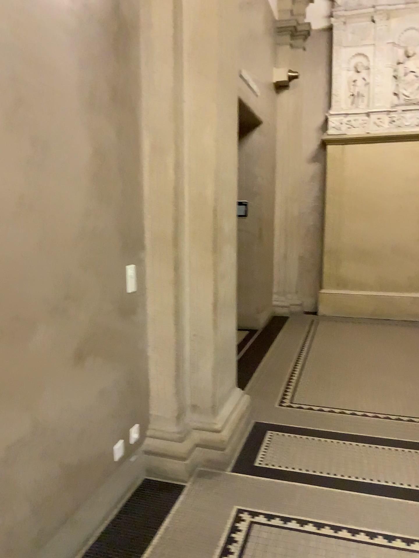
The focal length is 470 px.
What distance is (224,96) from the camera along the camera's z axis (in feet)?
9.20

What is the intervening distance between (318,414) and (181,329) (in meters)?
1.43

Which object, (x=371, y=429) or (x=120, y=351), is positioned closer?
(x=120, y=351)

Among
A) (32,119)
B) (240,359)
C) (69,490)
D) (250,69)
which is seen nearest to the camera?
(32,119)

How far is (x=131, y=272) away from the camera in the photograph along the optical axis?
2.48m

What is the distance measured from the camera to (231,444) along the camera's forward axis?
284 cm

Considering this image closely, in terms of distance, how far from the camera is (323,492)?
2488mm

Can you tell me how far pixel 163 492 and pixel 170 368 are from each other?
2.18 ft

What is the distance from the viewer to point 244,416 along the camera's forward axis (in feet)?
10.6

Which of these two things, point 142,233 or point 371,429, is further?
point 371,429

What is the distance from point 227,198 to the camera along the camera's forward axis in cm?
294

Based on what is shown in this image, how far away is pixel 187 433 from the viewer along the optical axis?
277 cm

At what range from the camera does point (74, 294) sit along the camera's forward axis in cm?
197

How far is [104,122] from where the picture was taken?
2154 mm

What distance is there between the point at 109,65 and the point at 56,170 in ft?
2.25

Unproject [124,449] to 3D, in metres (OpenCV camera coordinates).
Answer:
(-0.46, 0.92, 2.48)

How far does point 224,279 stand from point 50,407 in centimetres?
146

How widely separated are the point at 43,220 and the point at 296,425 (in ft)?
7.82

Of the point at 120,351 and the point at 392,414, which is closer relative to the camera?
the point at 120,351

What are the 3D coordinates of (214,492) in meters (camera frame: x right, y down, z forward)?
(0.02, 1.17, 2.53)

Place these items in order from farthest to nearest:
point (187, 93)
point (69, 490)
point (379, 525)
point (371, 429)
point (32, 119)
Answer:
point (371, 429) → point (187, 93) → point (379, 525) → point (69, 490) → point (32, 119)

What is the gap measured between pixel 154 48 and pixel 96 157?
0.80 m

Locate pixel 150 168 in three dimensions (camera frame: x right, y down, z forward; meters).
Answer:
(-0.32, -0.59, 2.52)
